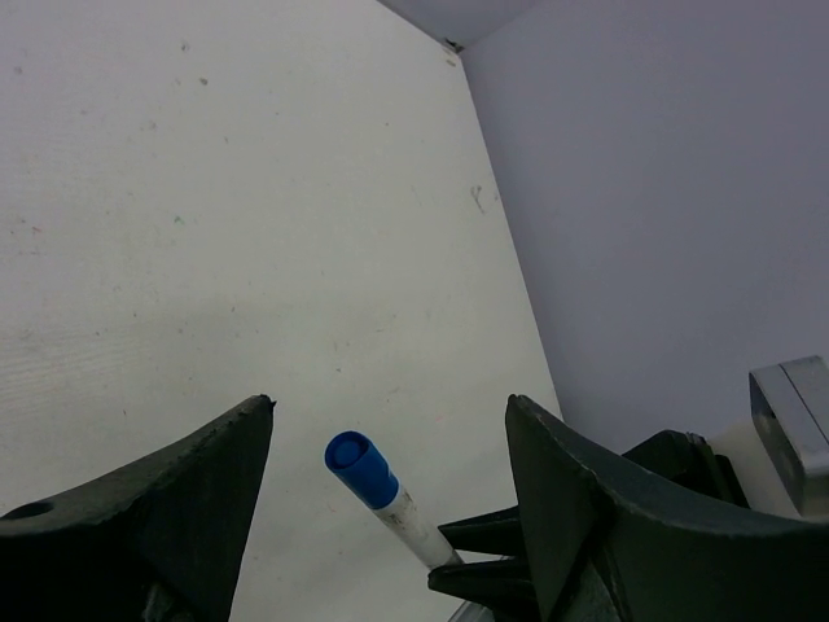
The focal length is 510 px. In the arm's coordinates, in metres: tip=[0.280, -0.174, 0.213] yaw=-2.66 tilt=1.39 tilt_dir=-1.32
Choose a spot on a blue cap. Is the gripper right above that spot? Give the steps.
Blue cap: at (355, 460)
Where the gripper would land: (97, 464)
Gap right in the image: about 0.007 m
Gap up in the image: about -0.014 m
Image right, in the arm's axes = (cos(yaw), sin(yaw)) = (cos(-2.66), sin(-2.66)) = (-0.886, -0.463)
Image up, in the arm's axes = (-sin(yaw), cos(yaw)) = (0.463, -0.886)
Move = gap right * image right + gap up * image up = 0.007 * (-0.886, -0.463) + (-0.014) * (0.463, -0.886) = (-0.013, 0.009) m
Target = tip + move = (0.280, -0.174) + (-0.013, 0.009) = (0.267, -0.165) m
Length of the move = sqrt((-0.013)^2 + 0.009^2) = 0.016 m
Lined up (within 0.02 m)? 0.016 < 0.02, so yes
